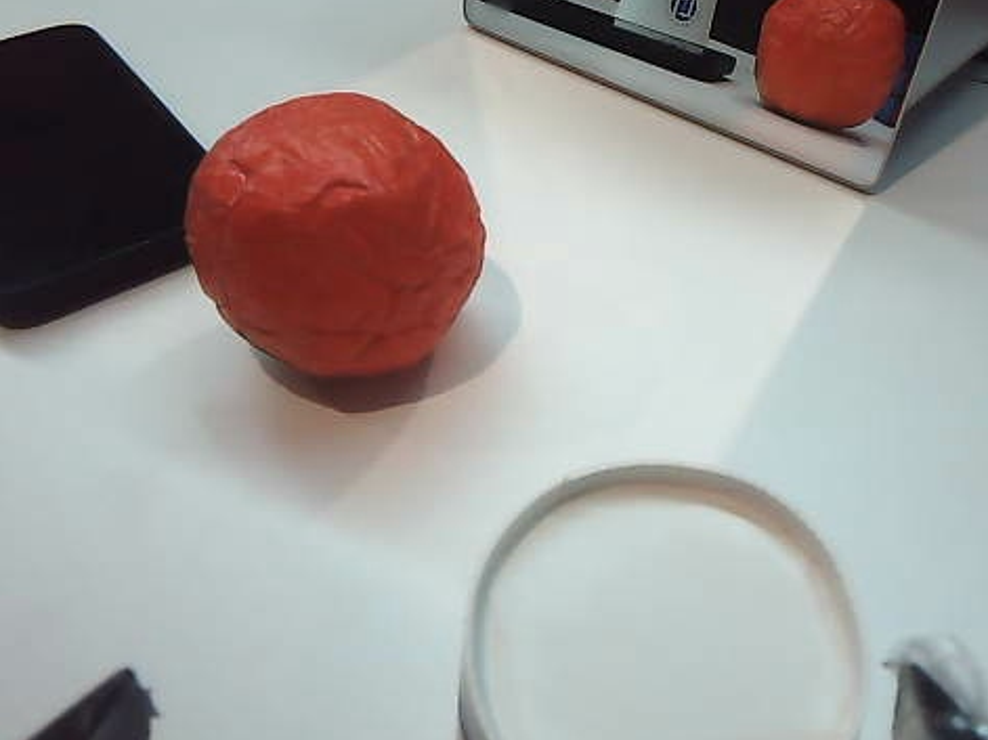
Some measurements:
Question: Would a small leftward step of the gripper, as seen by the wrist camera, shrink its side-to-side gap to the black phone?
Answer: yes

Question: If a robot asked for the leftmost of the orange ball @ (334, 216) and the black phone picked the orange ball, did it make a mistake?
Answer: yes

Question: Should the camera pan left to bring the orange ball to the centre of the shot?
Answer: yes

